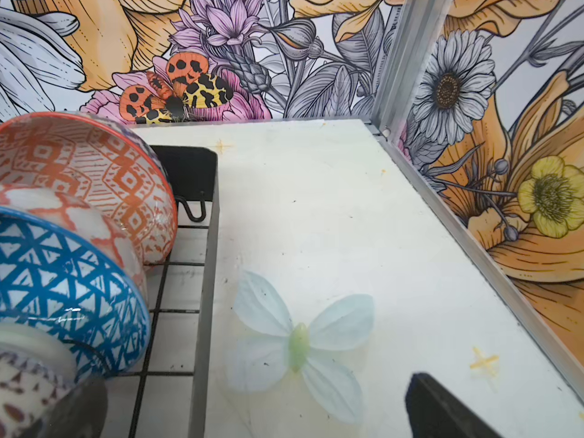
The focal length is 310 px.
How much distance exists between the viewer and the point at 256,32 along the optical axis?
37.9 cm

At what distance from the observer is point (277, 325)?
21.6cm

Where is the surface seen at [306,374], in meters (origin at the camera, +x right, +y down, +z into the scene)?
(0.008, 0.092, 0.197)

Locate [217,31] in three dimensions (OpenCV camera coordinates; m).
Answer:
(-0.093, -0.215, 0.366)

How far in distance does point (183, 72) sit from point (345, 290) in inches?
12.82

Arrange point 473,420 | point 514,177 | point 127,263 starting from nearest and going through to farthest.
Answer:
point 473,420
point 127,263
point 514,177

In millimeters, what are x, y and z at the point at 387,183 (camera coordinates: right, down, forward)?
(101, -35, 347)

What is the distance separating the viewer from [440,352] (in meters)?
0.221

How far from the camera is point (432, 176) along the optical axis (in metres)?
0.435

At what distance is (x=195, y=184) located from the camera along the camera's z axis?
0.798 feet

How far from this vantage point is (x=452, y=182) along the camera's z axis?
1.318ft

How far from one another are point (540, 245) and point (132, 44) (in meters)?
0.473

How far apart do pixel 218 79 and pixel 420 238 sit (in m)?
0.308

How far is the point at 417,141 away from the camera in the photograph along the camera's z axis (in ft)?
1.494

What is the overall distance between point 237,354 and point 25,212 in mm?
143

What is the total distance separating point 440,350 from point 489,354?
0.110 feet

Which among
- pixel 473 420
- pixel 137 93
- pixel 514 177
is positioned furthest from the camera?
pixel 137 93

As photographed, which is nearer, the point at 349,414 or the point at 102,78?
the point at 349,414

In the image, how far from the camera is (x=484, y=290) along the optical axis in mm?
263

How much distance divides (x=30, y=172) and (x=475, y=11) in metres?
0.439

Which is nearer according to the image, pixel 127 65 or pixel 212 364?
pixel 212 364

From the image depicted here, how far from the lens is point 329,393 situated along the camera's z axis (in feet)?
0.628

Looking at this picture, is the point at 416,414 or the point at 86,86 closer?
the point at 416,414
